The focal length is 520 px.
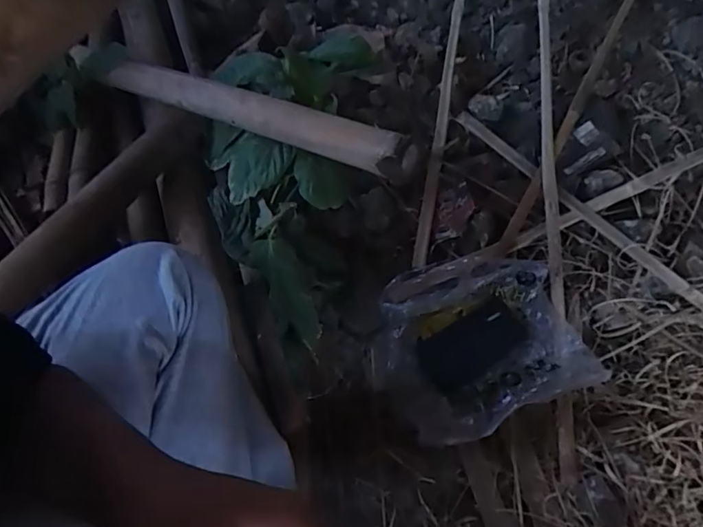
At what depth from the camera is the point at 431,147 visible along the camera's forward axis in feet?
3.08

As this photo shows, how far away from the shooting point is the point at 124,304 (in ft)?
1.71

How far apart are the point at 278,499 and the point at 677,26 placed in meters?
1.27

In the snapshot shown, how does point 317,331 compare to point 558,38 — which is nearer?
point 317,331

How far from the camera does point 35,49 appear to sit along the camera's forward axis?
16.8 cm

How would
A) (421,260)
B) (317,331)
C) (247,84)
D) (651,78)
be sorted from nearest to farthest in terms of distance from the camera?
(317,331), (247,84), (421,260), (651,78)

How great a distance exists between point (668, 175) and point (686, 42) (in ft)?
1.16

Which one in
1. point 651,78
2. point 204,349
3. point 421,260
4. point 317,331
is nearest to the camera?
point 204,349

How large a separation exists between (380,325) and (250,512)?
0.53 metres

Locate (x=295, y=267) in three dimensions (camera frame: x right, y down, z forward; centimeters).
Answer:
(-7.3, 0.6, 68.1)

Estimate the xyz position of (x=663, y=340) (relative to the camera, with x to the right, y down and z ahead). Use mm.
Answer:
(474, 117, 793)

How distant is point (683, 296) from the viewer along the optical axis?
0.80 meters

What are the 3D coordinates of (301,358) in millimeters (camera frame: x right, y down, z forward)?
(-62, 120, 656)

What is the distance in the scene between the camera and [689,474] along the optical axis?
68.1 cm

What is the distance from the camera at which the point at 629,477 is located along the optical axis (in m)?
0.69

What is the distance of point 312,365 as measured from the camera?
0.66 meters

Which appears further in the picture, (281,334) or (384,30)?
(384,30)

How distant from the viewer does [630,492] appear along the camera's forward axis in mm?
671

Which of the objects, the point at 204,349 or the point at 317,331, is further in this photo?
the point at 317,331

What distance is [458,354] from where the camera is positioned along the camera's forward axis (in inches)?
30.82

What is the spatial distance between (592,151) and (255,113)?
2.079 ft

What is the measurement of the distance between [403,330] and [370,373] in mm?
81

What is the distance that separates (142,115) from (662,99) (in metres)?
0.98
